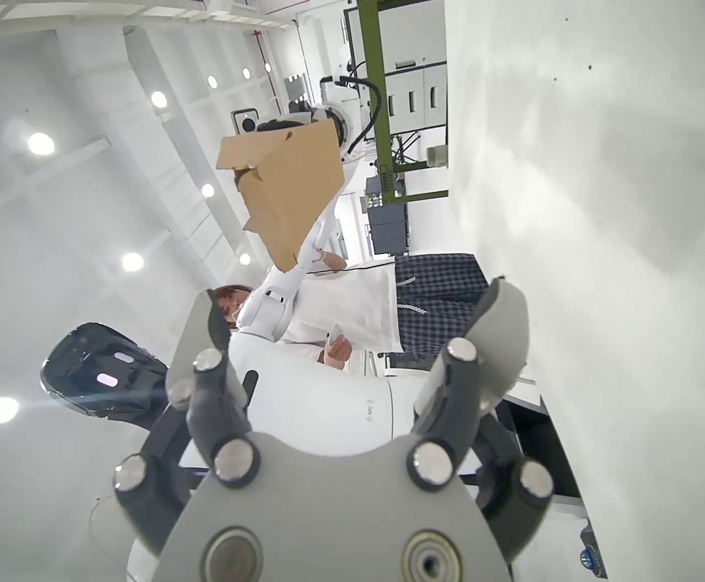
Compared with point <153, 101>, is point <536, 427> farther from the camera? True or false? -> false
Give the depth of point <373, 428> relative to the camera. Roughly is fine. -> 44 centimeters
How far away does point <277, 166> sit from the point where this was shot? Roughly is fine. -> 22 centimeters
